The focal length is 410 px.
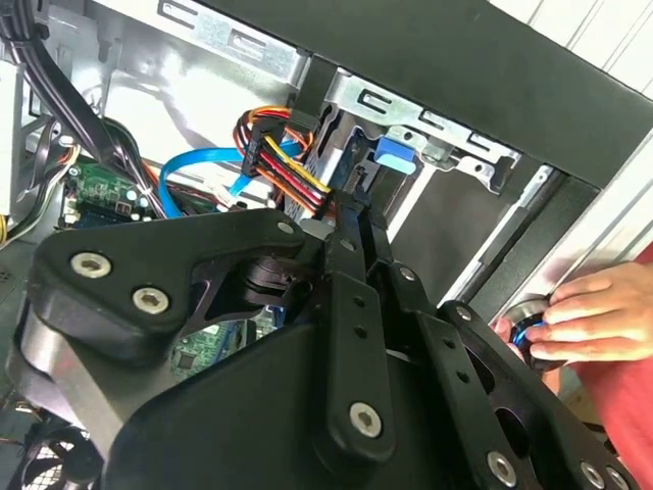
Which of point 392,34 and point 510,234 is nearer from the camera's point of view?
point 392,34

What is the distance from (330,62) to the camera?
13.5 centimetres

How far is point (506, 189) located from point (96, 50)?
226 millimetres

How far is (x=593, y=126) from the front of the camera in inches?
5.96

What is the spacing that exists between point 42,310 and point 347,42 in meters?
0.113

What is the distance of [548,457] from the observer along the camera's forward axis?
0.082 m

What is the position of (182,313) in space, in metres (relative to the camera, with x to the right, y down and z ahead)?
(-0.025, 0.012, 0.071)

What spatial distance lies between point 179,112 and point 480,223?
22.9 centimetres

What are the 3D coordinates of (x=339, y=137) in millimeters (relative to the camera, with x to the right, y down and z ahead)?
(7, -47, 181)

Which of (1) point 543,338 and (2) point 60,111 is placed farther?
(1) point 543,338

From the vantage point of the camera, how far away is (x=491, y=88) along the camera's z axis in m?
0.141

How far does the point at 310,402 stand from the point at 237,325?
12.77 inches

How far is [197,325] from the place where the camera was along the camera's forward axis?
0.101 m

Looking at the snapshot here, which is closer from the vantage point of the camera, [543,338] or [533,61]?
[533,61]

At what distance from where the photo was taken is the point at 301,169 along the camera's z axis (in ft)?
0.537

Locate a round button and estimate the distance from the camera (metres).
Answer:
[520, 335], 0.432 metres

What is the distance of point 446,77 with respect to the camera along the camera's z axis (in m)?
0.138

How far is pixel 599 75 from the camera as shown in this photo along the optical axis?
14.2 centimetres
